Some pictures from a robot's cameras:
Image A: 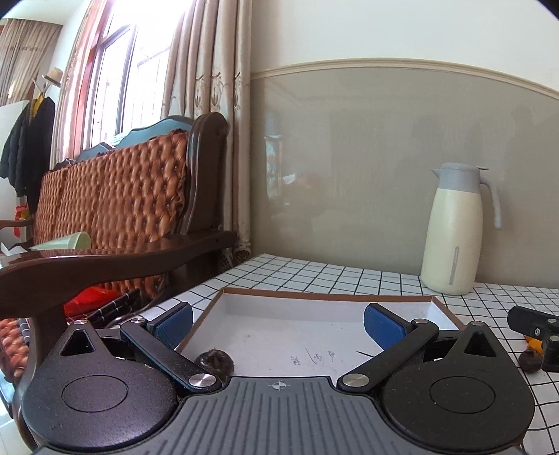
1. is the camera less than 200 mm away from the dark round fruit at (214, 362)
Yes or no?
no
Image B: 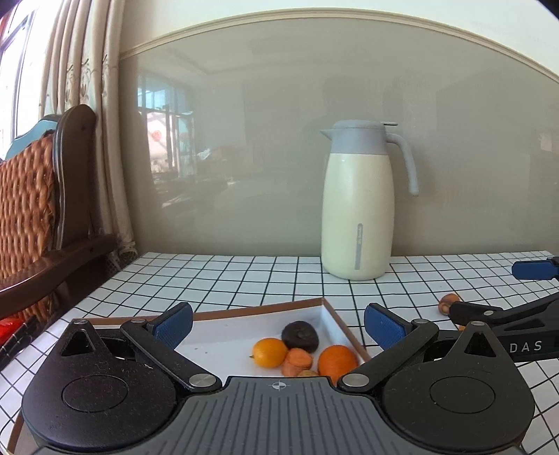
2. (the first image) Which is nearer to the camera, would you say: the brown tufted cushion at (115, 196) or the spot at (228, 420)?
spot at (228, 420)
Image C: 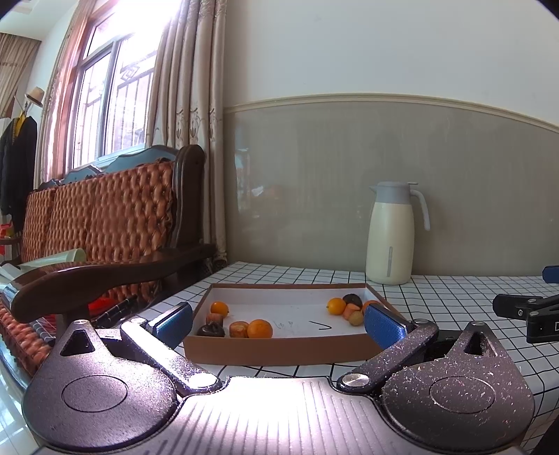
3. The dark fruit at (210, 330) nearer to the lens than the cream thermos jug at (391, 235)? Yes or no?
yes
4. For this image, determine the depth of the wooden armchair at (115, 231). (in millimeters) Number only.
815
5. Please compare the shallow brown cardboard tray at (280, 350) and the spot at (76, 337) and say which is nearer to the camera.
spot at (76, 337)
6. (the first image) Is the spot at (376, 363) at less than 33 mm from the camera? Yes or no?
no
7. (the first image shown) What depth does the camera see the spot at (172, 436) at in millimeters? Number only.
39
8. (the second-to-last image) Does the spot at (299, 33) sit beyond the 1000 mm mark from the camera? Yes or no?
no
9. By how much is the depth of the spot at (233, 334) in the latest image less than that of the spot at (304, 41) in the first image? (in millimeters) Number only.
240
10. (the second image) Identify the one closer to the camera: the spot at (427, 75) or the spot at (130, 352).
spot at (130, 352)
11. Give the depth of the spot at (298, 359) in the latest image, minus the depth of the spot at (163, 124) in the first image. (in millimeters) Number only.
-402
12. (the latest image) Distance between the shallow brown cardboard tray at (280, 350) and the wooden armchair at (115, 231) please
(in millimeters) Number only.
788
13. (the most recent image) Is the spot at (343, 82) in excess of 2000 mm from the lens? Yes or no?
no
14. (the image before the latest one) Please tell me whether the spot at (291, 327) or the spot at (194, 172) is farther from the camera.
spot at (194, 172)
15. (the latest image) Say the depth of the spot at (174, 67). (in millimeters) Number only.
802
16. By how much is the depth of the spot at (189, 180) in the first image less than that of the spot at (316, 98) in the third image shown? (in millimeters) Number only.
128
